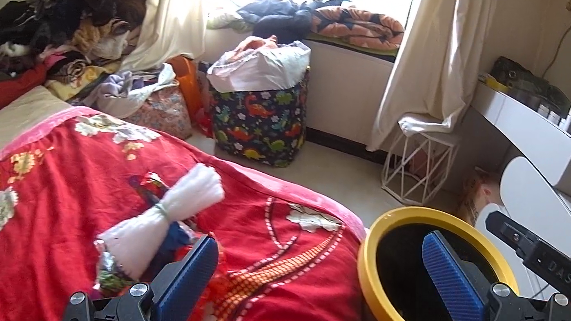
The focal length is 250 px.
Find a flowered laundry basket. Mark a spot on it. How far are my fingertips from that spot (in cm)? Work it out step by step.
Where the fingertips would meet: pixel (316, 235), depth ≈ 13.1 cm
Flowered laundry basket: pixel (255, 125), depth ≈ 117.1 cm
Forward = object depth − fingertip depth = 117.1 − 13.1 = 104.0 cm
Right of the fingertips ≈ -29.7 cm
Down from the fingertips ≈ -24.4 cm
Distance = √(forward² + right² + down²) = √(104.0² + (-29.7)² + (-24.4)²) = 110.9 cm
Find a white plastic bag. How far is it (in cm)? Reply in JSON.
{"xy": [264, 68], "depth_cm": 102.4}
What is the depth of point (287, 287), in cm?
24.6
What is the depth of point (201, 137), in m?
1.433
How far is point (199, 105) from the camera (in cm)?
152.6
